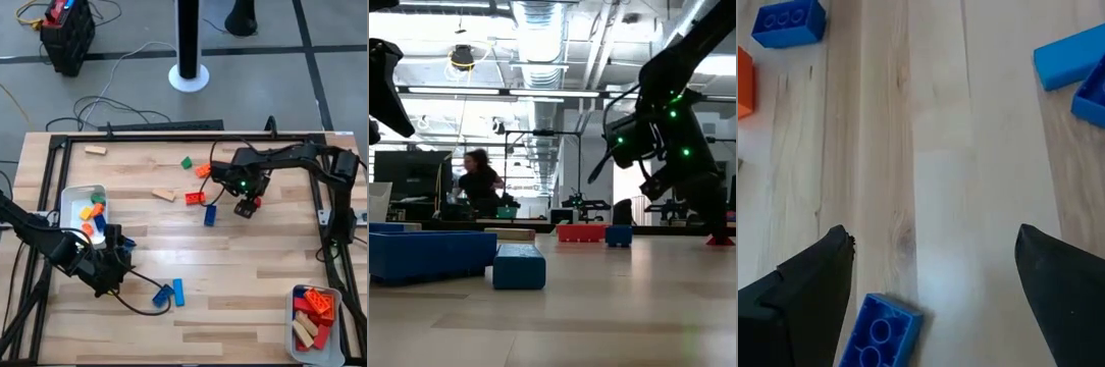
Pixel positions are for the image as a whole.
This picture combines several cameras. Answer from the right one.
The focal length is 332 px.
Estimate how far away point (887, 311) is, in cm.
19.2
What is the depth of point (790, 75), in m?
0.305
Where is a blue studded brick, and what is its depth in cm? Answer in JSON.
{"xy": [877, 331], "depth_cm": 19.0}
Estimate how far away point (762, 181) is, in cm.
28.1
